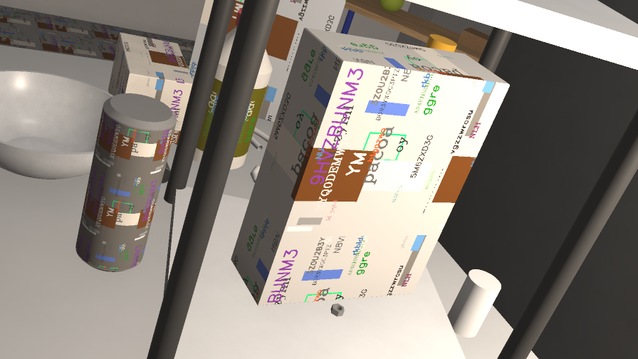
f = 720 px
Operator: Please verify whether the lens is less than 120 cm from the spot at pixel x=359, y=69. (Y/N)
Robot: Y
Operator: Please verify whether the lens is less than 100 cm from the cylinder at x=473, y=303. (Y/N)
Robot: Y
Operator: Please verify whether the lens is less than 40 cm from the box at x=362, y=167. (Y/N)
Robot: N
